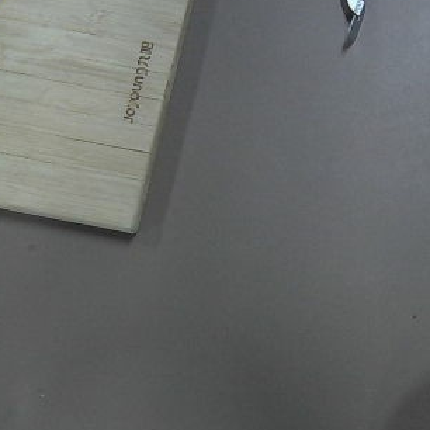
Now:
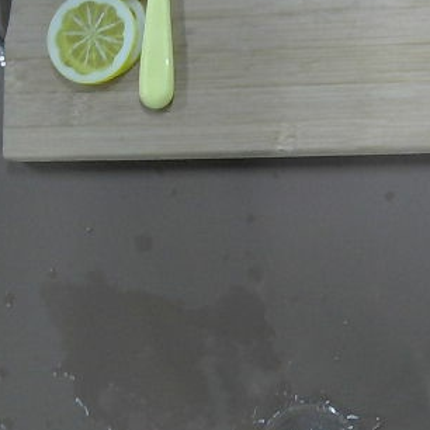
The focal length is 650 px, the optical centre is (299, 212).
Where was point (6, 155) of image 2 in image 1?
out of view
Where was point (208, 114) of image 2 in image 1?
out of view
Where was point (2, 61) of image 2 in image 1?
out of view
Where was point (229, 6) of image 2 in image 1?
out of view
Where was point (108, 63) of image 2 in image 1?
out of view
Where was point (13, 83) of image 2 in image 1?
out of view
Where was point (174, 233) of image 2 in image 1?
out of view
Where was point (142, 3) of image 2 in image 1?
out of view
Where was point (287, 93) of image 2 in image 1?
out of view
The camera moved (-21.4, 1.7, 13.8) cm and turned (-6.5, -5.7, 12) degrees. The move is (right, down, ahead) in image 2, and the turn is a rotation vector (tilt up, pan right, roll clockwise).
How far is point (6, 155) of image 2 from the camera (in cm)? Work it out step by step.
In image 1: out of view, so can't triangulate
Estimated depth ≈ 42.2 cm
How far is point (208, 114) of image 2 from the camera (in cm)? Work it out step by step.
In image 1: out of view, so can't triangulate
Estimated depth ≈ 40.5 cm
